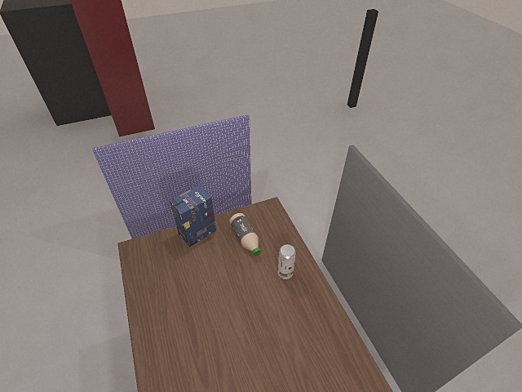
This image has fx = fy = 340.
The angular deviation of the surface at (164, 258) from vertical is 90 deg.
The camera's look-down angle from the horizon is 46 deg.
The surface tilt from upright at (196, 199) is 89 deg.
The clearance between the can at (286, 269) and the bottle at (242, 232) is 8 cm.
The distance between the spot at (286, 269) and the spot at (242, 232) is 21 cm.
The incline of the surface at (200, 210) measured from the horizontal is 90 deg.
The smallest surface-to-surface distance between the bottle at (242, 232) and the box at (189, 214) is 5 cm.
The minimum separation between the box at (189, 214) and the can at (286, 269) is 28 cm.
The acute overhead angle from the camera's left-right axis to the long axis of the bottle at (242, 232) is 63 deg.
